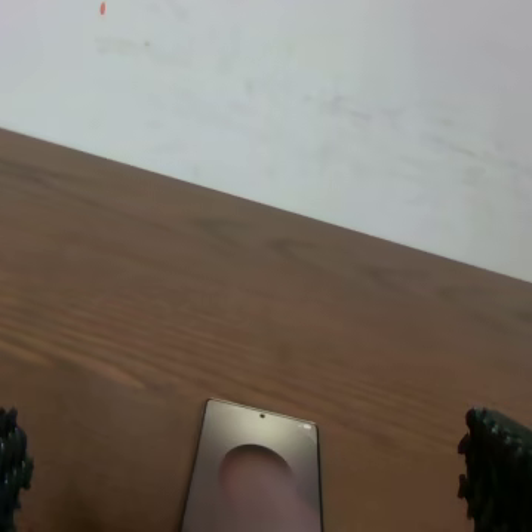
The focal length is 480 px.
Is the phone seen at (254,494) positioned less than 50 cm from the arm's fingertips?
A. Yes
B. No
A
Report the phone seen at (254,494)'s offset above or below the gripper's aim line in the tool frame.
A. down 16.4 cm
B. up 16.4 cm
A
